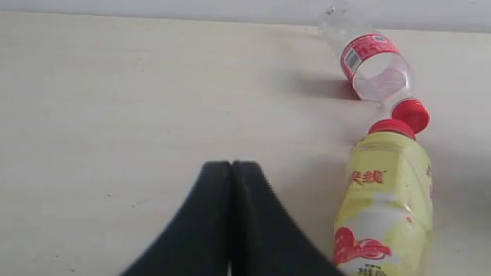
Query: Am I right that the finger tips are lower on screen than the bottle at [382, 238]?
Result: No.
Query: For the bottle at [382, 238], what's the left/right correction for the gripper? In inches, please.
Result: My estimate is 3.6 inches to the right.
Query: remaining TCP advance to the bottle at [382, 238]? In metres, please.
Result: Roughly 0.140 metres.
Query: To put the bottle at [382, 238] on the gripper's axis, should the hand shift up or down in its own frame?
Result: It's down.
